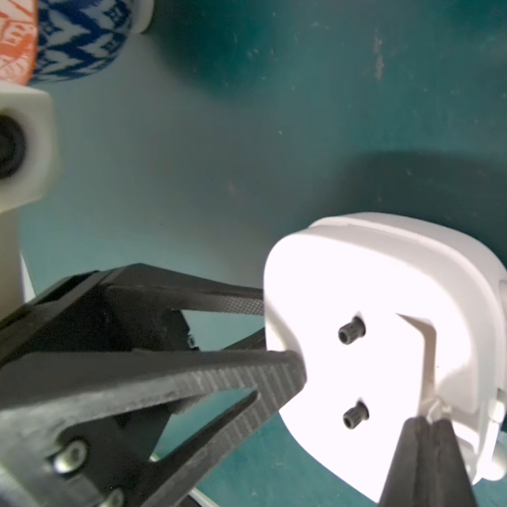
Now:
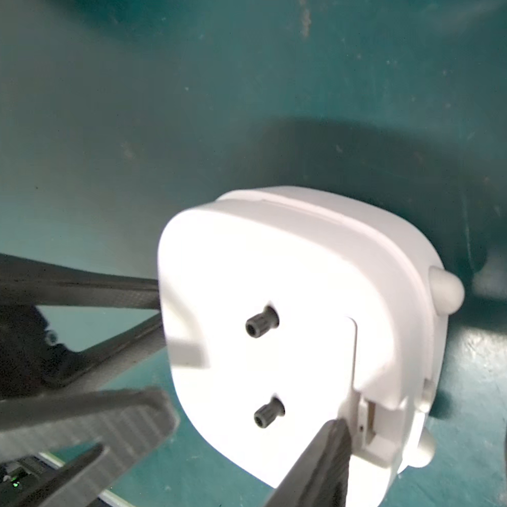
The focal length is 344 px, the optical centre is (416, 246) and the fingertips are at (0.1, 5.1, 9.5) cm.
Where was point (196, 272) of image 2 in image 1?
[296, 289]
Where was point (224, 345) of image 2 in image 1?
[319, 352]
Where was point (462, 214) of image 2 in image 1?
out of view
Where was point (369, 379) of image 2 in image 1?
[447, 383]
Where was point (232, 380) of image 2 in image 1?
[325, 384]
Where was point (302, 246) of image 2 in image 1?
[386, 257]
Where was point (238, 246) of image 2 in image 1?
[331, 261]
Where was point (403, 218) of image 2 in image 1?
[472, 236]
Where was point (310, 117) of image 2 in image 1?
[383, 149]
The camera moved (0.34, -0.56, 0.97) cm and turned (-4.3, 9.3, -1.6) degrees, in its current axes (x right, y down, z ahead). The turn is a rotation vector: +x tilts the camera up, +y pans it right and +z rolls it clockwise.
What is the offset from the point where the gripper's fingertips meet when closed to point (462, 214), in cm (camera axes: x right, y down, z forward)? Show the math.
Match in image 1: out of view, so can't triangulate
Estimated depth ~ 11.2 cm
Right of the camera = (x - centre x) * depth / focal length = (462 - 416) * 11.2 / 344 = 1.5 cm
Down from the camera = (y - centre y) * depth / focal length = (214 - 246) * 11.2 / 344 = -1.0 cm
From the fingertips = (right, down, depth) - fingertips = (1.5, -1.0, 11.2) - (0.1, 5.1, 9.5) = (1.4, -6.1, 1.7) cm
Between the fingers? no
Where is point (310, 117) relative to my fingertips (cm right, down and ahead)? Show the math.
Match in image 1: (383, 149)
Lens distortion: small
With the camera's turn undone = (383, 149) rotated by (4.3, -9.3, 1.6) degrees = (327, 115)
Disparity in x = 327 - 310 = 17 px
Pixels from centre = 327 - 416 = -89 px
Depth = (focal length * move right - pixels from centre * move ahead) / disparity = (344 * 0.34 - (-89) * 0.97) / 17 = (116.96 - (-86.33)) / 17 = 203.29 / 17 = 12.0 cm
Right of the camera ~ -3.7 cm
Down from the camera ~ -4.2 cm
From the fingertips = (right, down, depth) - fingertips = (-3.7, -4.2, 12.0) - (0.1, 5.1, 9.5) = (-3.8, -9.3, 2.5) cm
Between the fingers? no
